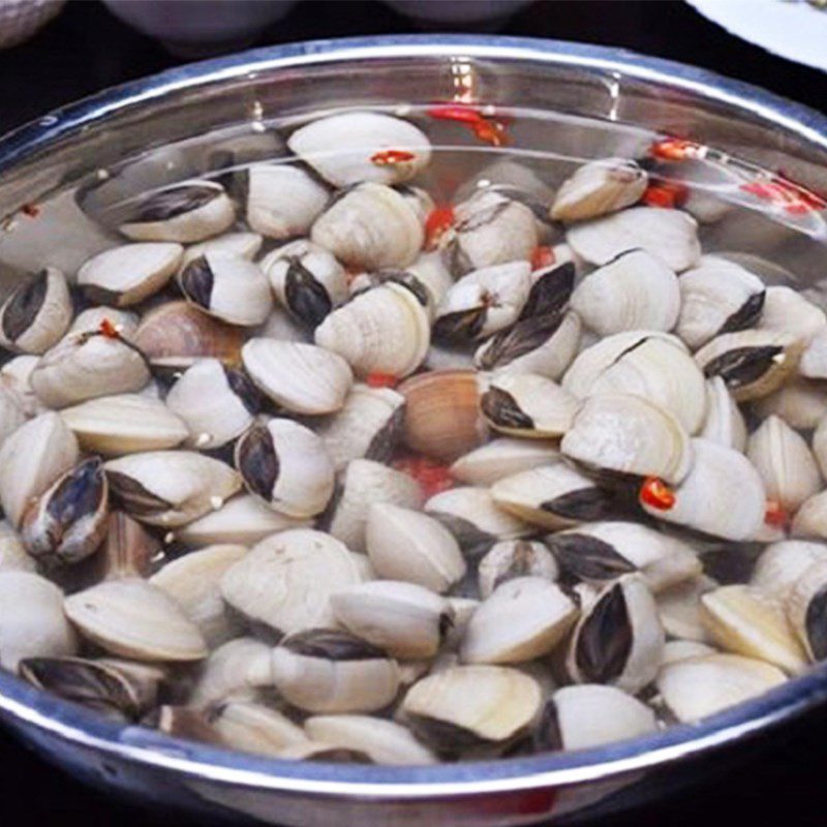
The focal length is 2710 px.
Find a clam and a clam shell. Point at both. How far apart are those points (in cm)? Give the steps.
Clam: pixel (624, 554), depth ≈ 82.6 cm
Clam shell: pixel (135, 621), depth ≈ 81.1 cm
Difference across the image ≈ 14.9 cm
Depth difference = 82.6 - 81.1 = 1.5 cm
Total distance = sqrt(difference across the image^2 + depth difference^2) = sqrt(14.9^2 + 1.5^2) = 15.0 cm
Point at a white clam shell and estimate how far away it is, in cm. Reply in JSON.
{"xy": [291, 580], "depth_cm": 82.4}
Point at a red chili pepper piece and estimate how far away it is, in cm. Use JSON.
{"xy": [426, 473], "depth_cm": 88.1}
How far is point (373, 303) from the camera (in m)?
0.917
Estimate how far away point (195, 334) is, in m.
0.928
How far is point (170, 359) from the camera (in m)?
0.917
